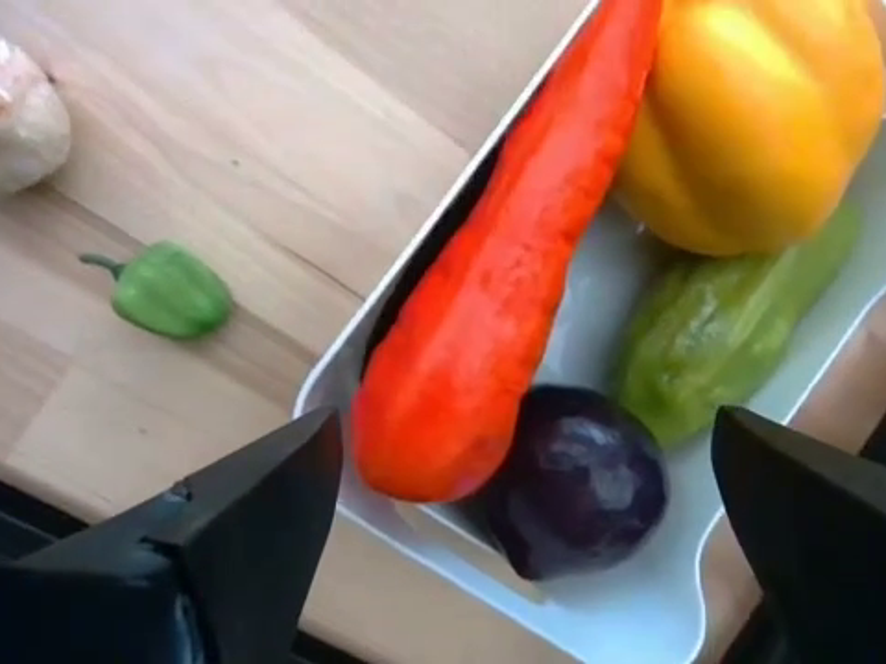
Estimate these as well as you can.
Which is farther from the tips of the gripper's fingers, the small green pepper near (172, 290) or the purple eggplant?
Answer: The small green pepper
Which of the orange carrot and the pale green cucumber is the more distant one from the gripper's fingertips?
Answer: The pale green cucumber
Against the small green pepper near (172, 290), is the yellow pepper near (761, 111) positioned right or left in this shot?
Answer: Right
